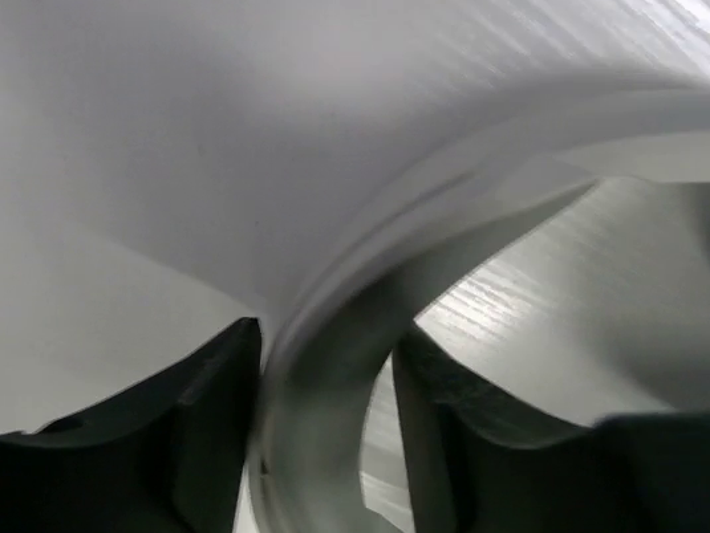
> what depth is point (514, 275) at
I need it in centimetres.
Somewhere near 14.6 centimetres.
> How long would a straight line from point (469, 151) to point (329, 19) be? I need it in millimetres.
Straight line: 44 millimetres.
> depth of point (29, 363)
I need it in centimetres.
I'd estimate 17.3 centimetres.
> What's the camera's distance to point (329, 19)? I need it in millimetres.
I'd say 114 millimetres.
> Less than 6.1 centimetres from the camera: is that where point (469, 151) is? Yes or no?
no
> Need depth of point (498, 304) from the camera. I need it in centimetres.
The camera is 15.2 centimetres from point (498, 304).
